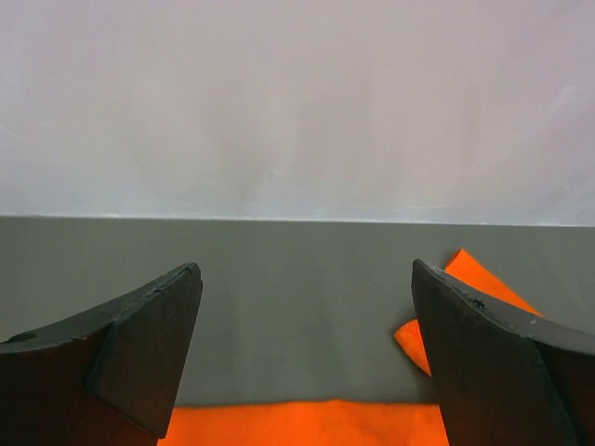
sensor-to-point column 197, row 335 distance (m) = 0.266
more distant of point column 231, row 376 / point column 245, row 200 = point column 245, row 200
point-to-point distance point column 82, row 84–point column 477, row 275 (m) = 0.356
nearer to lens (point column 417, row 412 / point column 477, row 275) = point column 417, row 412
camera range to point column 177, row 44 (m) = 0.198
